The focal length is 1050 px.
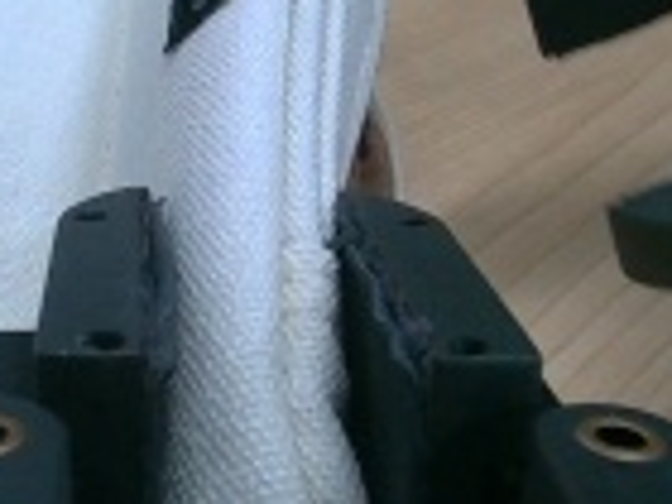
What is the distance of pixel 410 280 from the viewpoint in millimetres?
94

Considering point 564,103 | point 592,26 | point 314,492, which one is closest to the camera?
point 314,492

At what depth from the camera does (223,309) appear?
101 mm

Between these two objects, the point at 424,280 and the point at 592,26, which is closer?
the point at 424,280

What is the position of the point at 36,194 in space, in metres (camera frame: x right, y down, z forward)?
(-0.057, -0.011, 0.193)

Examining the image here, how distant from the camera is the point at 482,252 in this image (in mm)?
249

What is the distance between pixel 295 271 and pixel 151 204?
0.022 metres

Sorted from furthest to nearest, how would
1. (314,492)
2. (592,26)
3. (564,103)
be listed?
1. (564,103)
2. (592,26)
3. (314,492)

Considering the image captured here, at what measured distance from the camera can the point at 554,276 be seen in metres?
0.253

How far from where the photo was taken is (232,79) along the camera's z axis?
0.128m

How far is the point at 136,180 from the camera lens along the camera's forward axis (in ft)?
0.449

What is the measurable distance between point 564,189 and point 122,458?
0.209 meters

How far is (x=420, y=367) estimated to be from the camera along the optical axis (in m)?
0.084

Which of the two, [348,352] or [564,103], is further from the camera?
[564,103]

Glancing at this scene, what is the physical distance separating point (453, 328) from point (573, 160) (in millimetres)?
207

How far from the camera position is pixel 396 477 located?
0.288ft

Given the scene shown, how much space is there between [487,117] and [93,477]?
0.217m

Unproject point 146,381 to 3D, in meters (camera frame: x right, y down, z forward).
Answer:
(-0.015, 0.010, 0.082)

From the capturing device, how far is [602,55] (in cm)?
32.4

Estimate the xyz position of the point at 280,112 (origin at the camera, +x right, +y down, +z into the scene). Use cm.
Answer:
(-0.7, -1.6, 12.3)

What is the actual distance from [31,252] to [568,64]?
0.609 feet
